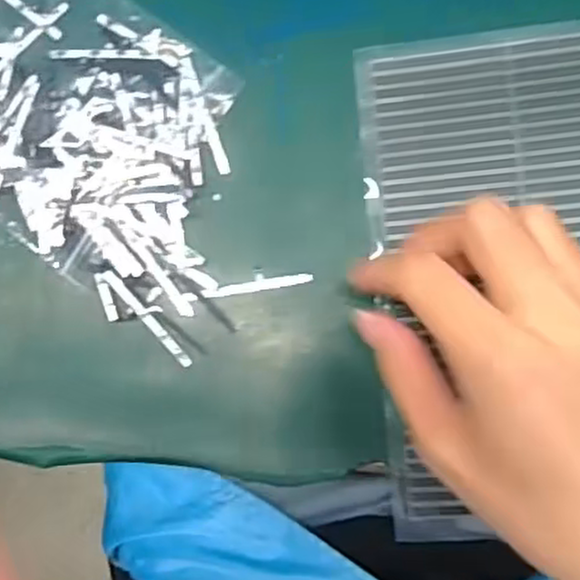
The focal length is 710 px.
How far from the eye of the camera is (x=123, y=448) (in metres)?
0.341

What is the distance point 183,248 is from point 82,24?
0.419ft

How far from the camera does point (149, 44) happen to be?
35.3cm

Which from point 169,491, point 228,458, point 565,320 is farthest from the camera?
point 169,491

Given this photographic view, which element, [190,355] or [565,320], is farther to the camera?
[190,355]

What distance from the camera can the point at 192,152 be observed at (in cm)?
34.5

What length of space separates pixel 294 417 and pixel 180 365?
0.060 metres

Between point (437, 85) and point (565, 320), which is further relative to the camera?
point (437, 85)

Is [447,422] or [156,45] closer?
[447,422]

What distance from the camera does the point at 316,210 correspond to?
13.69 inches

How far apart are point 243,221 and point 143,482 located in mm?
268

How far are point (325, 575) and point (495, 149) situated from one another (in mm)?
278

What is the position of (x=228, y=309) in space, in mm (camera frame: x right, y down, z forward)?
(-30, 10, 343)

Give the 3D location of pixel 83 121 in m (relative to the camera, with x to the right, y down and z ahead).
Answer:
(-0.102, -0.083, 0.346)

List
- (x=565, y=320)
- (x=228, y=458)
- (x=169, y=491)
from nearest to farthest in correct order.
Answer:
1. (x=565, y=320)
2. (x=228, y=458)
3. (x=169, y=491)

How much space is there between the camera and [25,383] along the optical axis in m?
0.345

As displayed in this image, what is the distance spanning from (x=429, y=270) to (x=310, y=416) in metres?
0.105

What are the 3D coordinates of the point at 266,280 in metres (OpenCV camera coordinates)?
(-0.012, -0.005, 0.345)

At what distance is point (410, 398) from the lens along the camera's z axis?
277 mm

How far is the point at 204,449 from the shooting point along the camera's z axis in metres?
0.339

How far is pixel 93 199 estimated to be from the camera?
340 millimetres

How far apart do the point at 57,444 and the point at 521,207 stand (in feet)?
0.769

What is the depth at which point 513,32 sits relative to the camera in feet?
1.156
